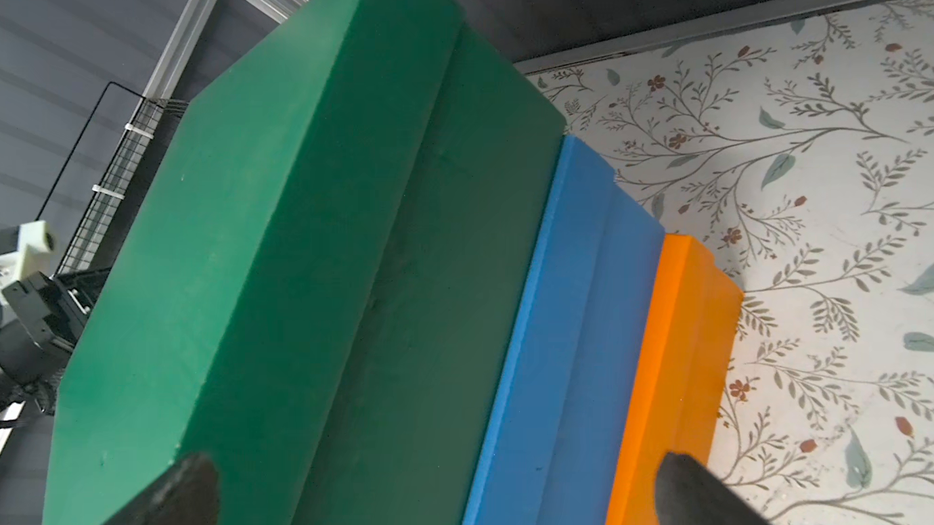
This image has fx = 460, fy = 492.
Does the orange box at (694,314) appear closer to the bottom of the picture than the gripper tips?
Nope.

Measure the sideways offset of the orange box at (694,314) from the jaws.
About 16.1 cm right, I think.

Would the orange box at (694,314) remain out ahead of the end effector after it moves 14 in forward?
Nope

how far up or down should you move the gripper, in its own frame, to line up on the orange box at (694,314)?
Go 9.4 cm down.

